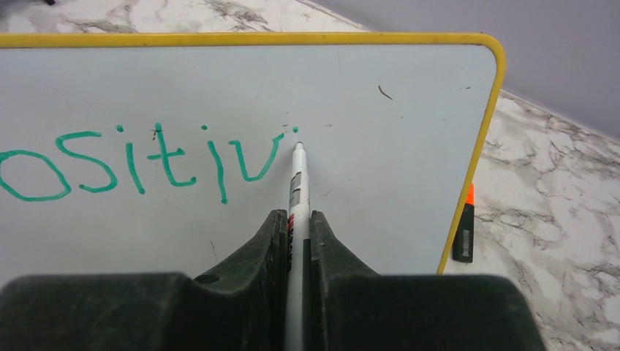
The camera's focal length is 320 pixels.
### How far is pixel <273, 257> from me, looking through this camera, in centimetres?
~9.2 centimetres

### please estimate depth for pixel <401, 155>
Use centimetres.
~21.1 centimetres

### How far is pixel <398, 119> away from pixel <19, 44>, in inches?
~7.7 inches

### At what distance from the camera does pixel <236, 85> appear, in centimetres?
~16.8 centimetres

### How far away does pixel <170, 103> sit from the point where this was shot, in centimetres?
~16.6 centimetres

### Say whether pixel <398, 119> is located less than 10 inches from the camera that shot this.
yes

